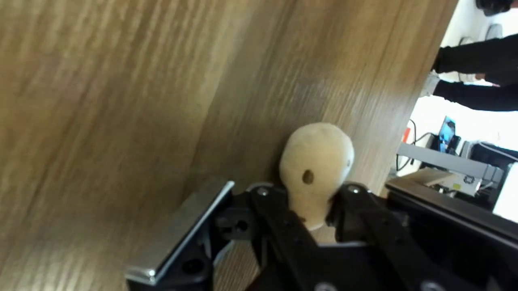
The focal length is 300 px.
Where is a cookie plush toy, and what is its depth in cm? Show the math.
Pixel: (317, 156)
Opposite edges: (280, 159), (340, 186)
Apparent size = sqrt((340 - 280)^2 + (186 - 159)^2) = 66 px
Real size ≈ 3.2 cm
Depth = focal length * real size / apparent size = 300 * 3.2 / 66 = 14.5 cm
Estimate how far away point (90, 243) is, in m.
0.116
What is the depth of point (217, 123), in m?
0.134
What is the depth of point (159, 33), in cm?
11.3
